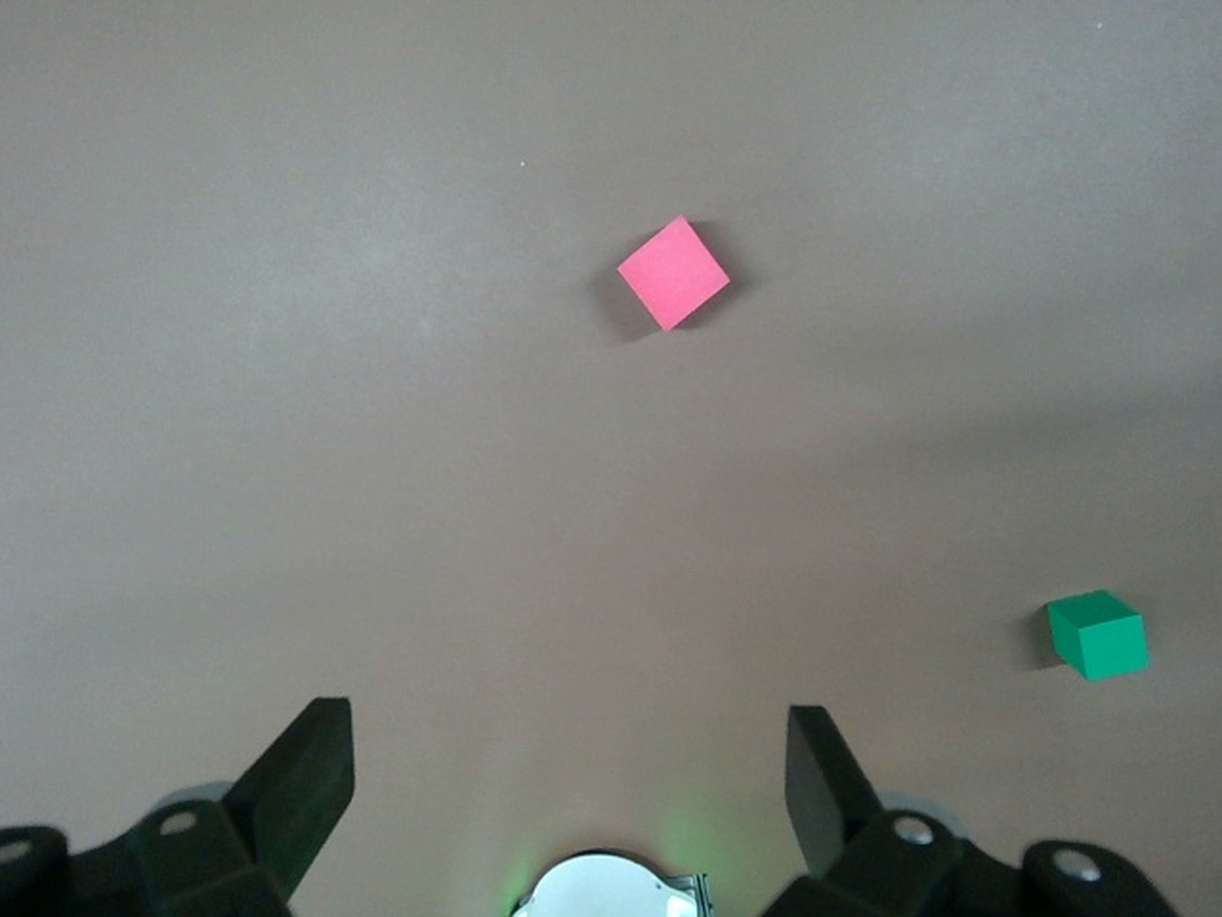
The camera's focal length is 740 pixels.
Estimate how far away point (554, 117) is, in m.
0.568
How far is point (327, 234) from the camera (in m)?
0.598
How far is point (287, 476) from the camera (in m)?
0.649
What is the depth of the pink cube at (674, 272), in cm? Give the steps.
True size ≈ 5.9 cm
Edges: (641, 298), (706, 248)
Size in the image = √((706 − 641)² + (298 − 248)²) = 82 px
Depth = focal length × true size ÷ size in the image = 740 × 5.9 ÷ 82 = 53.2 cm
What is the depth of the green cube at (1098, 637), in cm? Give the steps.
True size ≈ 6.9 cm
Edges: (1089, 592), (1107, 676)
Size in the image = √((1107 − 1089)² + (676 − 592)²) = 86 px
Depth = focal length × true size ÷ size in the image = 740 × 6.9 ÷ 86 = 59.4 cm
